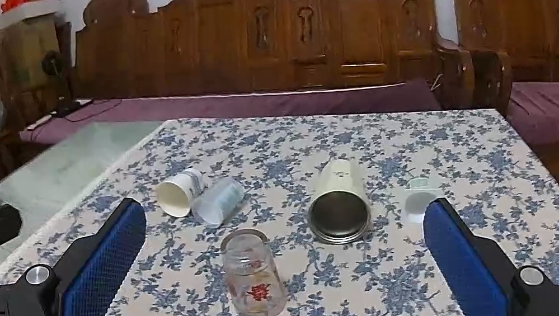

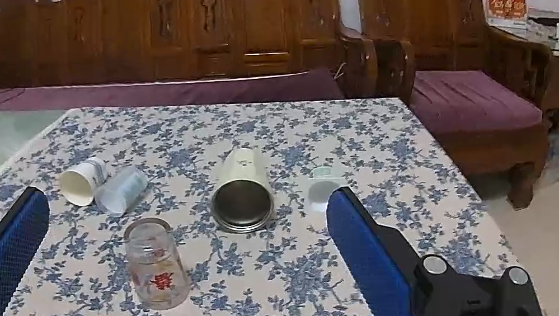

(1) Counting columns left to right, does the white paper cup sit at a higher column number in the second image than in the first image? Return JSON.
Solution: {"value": "no"}
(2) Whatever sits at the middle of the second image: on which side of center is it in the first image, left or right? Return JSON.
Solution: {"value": "right"}
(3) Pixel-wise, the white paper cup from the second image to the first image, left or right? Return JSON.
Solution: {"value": "right"}
